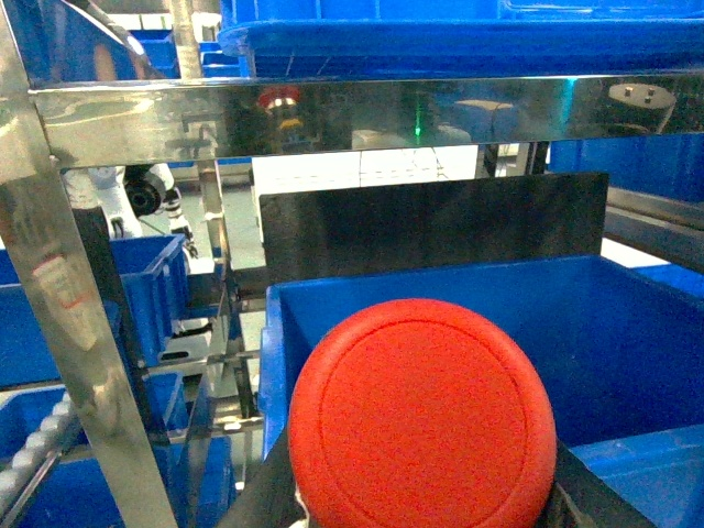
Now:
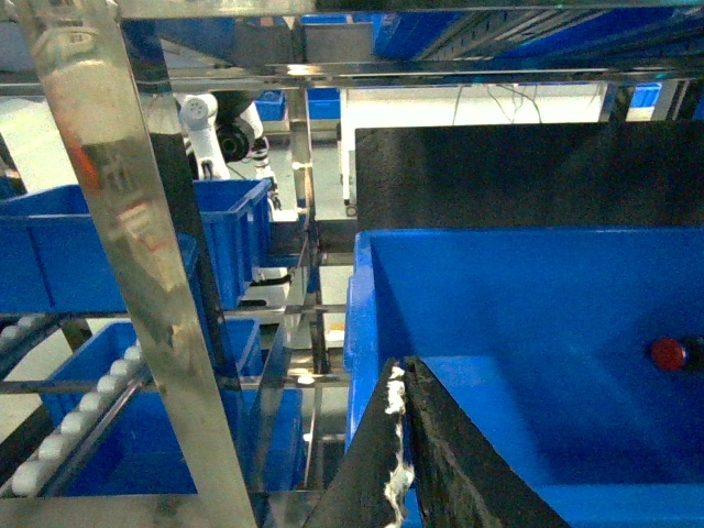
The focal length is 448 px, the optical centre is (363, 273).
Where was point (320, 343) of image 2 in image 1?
[246, 388]
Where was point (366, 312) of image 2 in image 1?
[277, 360]
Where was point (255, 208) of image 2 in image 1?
[171, 264]
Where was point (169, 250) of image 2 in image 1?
[101, 330]
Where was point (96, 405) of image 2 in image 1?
[12, 482]
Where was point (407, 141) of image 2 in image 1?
[305, 204]
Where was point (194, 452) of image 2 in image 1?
[128, 503]
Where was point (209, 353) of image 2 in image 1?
[139, 411]
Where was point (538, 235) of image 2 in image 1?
[422, 276]
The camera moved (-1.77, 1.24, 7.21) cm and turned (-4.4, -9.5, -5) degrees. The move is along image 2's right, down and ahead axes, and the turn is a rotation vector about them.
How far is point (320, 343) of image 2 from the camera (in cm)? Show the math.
Same point in image 1: (246, 388)
Lens distortion: small
Corrected for the turn = (246, 388) rotated by (4.4, 9.5, 5) degrees = (316, 342)
Parallax in x = 316 - 320 = -4 px, too small to triangulate
Estimated depth ~ 118.2 cm
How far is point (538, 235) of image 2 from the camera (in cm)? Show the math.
Same point in image 1: (422, 276)
Lens distortion: small
Corrected for the turn = (422, 276) rotated by (4.4, 9.5, 5) degrees = (501, 250)
Parallax in x = 501 - 538 = -37 px
Pixels from centre = 501 - 363 = 138 px
Depth = (focal length * move right - pixels from centre * move ahead) / parallax = (448 * (-1.77) - 138 * 7.21) / (-37) = (-792.96 - 994.98) / (-37) = -1787.94 / (-37) = 48.3 cm
